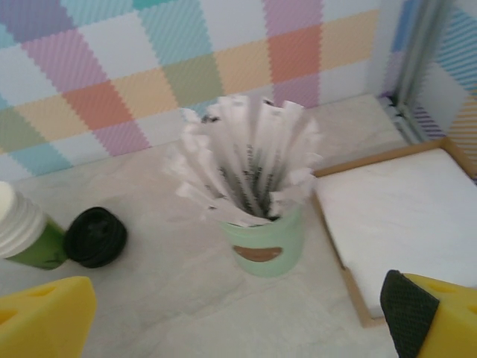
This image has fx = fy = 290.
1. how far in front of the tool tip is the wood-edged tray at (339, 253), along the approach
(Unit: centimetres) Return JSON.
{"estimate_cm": 22.4}
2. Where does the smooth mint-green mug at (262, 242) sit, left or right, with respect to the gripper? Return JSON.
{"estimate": "right"}
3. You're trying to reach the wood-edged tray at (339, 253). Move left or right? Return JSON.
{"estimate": "right"}
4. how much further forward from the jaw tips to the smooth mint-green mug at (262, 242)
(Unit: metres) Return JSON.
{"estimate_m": 0.184}
